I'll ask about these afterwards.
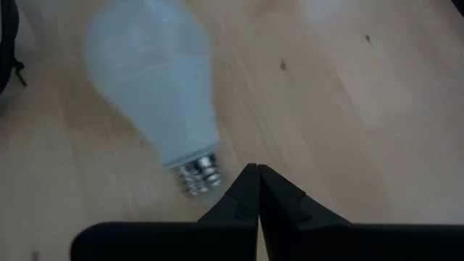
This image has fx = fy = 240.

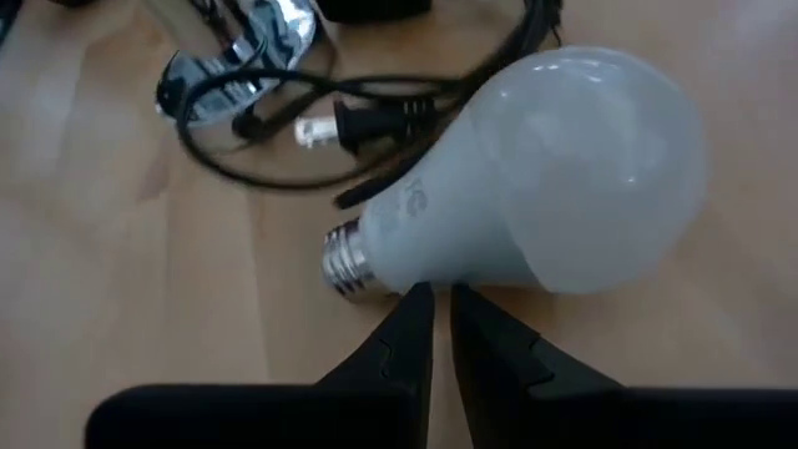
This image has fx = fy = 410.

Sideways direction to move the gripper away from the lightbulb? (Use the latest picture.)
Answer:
left
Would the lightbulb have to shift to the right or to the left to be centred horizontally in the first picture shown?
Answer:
right
